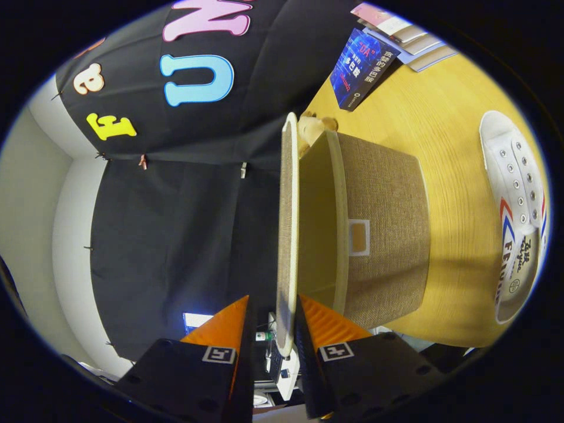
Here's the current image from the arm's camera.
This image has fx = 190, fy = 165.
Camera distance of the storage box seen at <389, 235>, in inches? The storage box seen at <389, 235> is at a depth of 7.7 inches.
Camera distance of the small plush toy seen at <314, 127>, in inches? The small plush toy seen at <314, 127> is at a depth of 21.0 inches.
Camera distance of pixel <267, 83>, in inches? Pixel <267, 83> is at a depth of 24.4 inches.
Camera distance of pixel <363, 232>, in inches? Pixel <363, 232> is at a depth of 7.3 inches.
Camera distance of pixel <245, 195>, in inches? Pixel <245, 195> is at a depth of 45.3 inches.
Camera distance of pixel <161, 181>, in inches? Pixel <161, 181> is at a depth of 41.8 inches.
